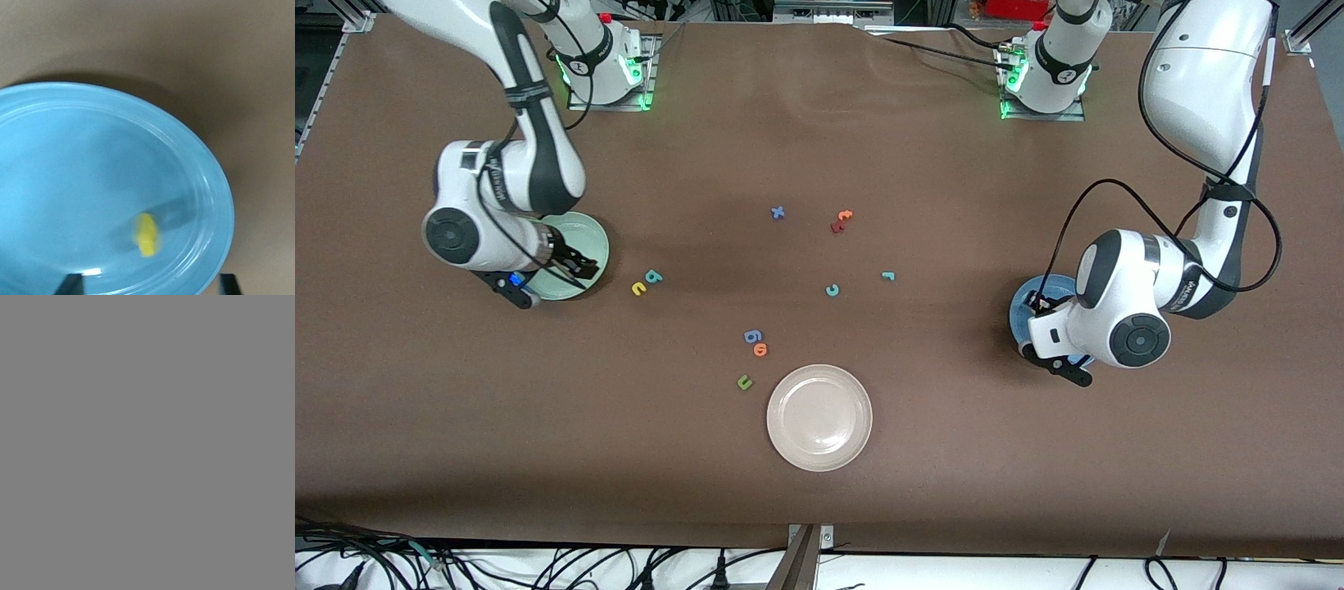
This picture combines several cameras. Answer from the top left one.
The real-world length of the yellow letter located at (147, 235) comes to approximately 0.030 meters.
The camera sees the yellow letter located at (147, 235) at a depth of 0.236 meters.
